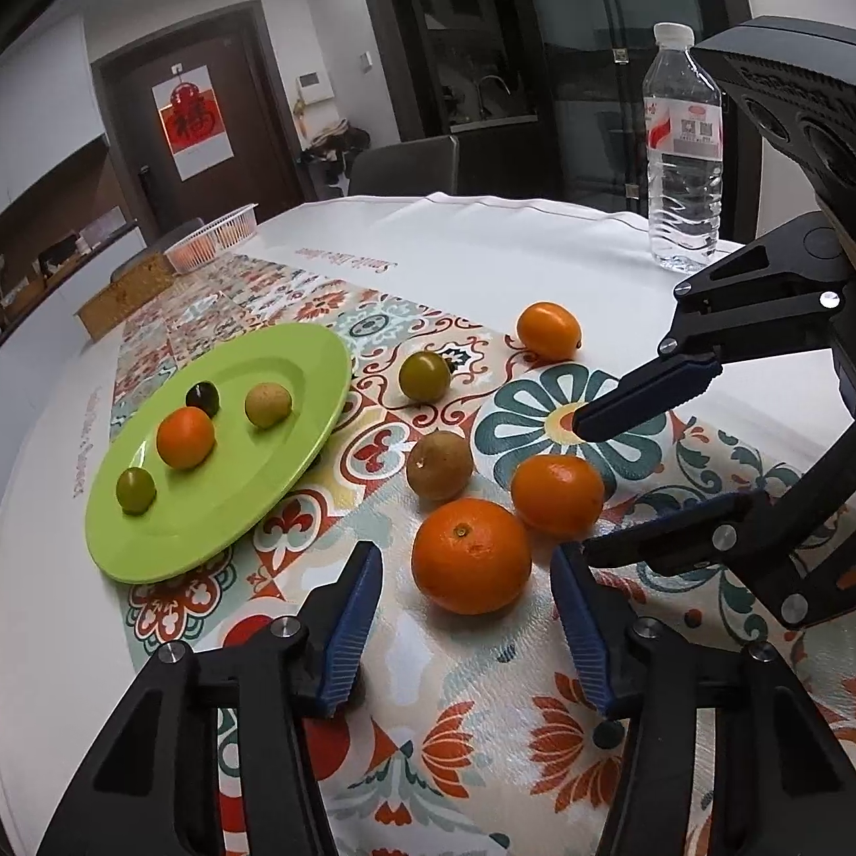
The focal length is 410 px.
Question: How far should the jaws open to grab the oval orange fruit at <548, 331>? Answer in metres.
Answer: 0.036 metres

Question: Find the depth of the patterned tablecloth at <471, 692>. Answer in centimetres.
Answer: 11.6 centimetres

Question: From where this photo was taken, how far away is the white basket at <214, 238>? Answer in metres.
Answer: 0.719 metres

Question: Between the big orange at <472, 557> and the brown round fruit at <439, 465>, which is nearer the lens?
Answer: The big orange

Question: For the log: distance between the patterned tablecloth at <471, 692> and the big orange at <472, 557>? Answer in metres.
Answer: 0.048 metres

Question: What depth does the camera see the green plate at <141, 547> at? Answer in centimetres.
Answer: 16.3 centimetres

